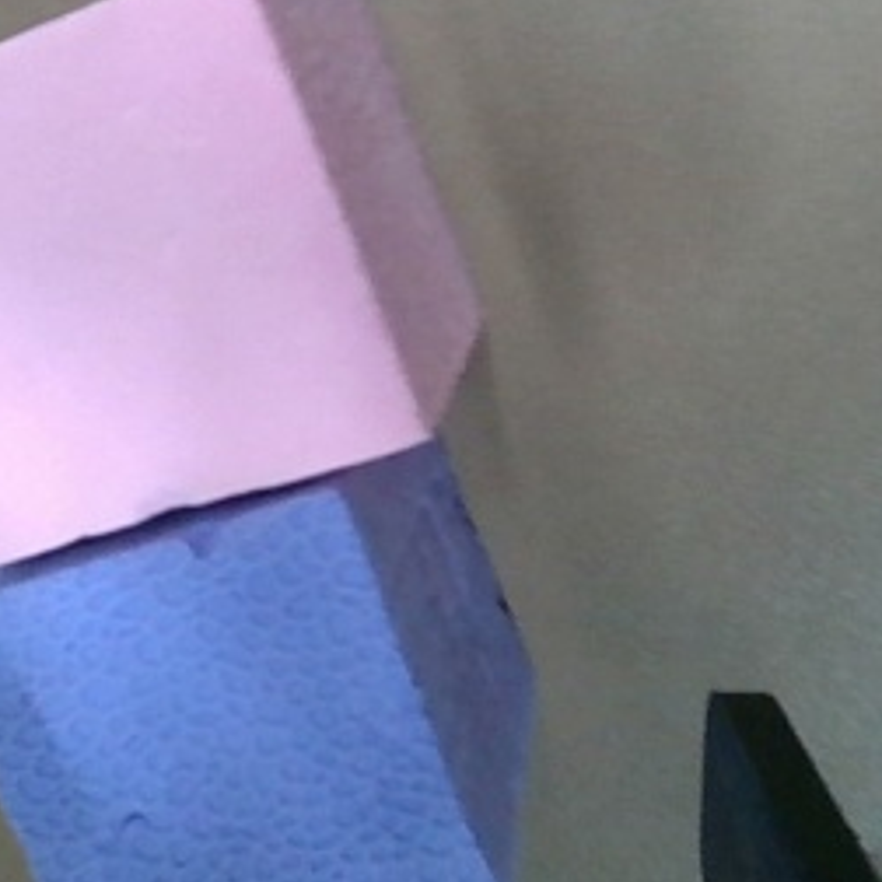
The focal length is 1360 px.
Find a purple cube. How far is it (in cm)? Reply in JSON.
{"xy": [246, 743], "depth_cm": 16.6}
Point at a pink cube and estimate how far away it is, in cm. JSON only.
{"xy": [120, 302], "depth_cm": 15.7}
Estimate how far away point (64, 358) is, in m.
0.16
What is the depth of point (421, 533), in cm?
18.9
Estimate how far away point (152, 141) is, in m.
0.15
